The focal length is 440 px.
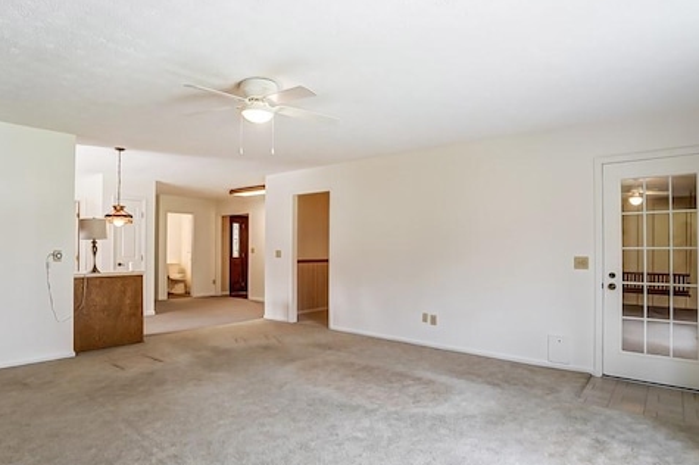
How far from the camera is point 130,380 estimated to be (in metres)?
3.80

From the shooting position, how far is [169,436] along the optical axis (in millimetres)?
2681

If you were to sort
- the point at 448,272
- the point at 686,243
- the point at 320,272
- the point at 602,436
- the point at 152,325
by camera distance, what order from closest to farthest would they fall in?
the point at 602,436
the point at 686,243
the point at 448,272
the point at 152,325
the point at 320,272

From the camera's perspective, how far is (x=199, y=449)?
99.2 inches

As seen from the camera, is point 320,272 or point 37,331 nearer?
point 37,331

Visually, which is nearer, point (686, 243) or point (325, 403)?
point (325, 403)

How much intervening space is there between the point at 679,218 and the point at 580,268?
88cm

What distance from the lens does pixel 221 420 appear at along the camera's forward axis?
9.77 ft

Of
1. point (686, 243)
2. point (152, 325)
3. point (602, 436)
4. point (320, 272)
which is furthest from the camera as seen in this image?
point (320, 272)

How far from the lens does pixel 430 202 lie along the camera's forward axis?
218 inches

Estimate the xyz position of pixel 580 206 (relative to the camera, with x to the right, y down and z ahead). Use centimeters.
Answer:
(226, -25, 453)

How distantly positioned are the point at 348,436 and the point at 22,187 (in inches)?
161

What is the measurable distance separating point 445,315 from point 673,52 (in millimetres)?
3358

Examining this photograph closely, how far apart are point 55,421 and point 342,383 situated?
7.32ft

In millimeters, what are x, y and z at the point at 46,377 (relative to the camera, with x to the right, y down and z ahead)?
(-2827, 1350, 3829)

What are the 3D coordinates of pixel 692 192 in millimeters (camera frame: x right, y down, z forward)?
(2944, -342, 4049)

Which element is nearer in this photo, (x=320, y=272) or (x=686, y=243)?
(x=686, y=243)

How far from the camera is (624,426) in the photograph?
10.3ft

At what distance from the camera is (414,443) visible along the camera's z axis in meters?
2.72

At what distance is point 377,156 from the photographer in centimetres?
597

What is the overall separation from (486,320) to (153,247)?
6.16 m

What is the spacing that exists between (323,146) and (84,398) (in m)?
3.53

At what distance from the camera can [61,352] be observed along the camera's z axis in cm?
454
